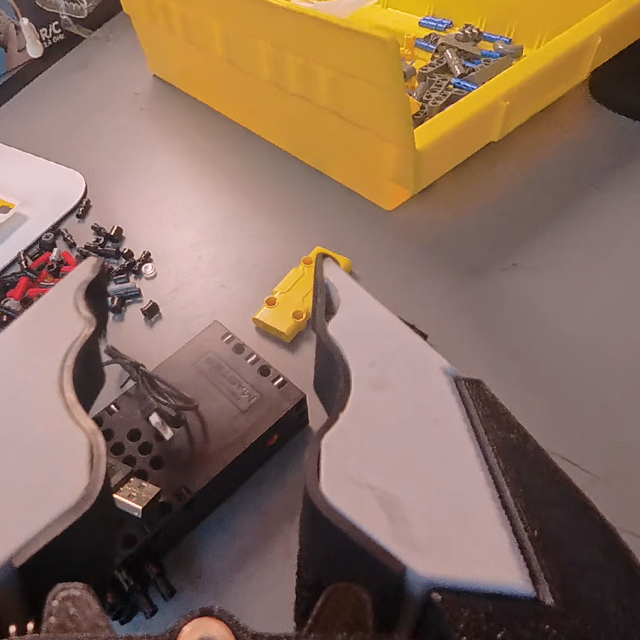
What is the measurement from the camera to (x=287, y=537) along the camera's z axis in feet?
0.653

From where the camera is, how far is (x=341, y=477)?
7.7 cm

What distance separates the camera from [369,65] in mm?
239

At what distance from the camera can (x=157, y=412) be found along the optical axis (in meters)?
0.203

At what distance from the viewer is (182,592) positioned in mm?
185

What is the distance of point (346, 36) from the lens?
235 mm

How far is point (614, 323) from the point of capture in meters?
0.259

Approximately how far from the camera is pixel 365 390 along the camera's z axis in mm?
95
